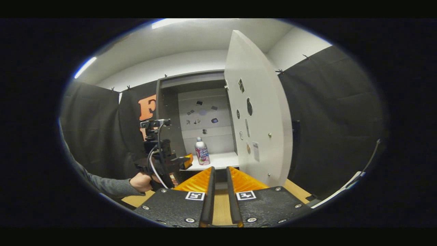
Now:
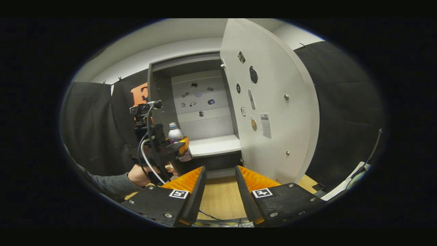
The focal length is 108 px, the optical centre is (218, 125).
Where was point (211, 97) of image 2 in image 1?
[215, 116]
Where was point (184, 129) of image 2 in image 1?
[187, 145]
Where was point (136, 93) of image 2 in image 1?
[143, 105]
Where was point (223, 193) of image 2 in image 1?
[221, 203]
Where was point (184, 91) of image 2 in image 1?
[190, 109]
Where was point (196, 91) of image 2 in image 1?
[201, 109]
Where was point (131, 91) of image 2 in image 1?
[139, 102]
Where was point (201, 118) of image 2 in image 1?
[204, 135]
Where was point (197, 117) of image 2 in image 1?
[200, 134]
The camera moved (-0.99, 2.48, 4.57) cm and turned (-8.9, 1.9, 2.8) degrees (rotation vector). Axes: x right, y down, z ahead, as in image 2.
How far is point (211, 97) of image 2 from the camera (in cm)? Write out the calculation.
In image 1: (215, 116)
Lens distortion: too large to triangulate
Estimated depth ≈ 86.9 cm
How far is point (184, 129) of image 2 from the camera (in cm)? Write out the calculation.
In image 1: (187, 145)
Lens distortion: small
With the camera's turn undone = (187, 145) rotated by (8.9, -1.9, -2.8) degrees = (184, 130)
Disparity in y = 130 - 129 = 1 px, too small to triangulate
Estimated depth ≈ 92.5 cm
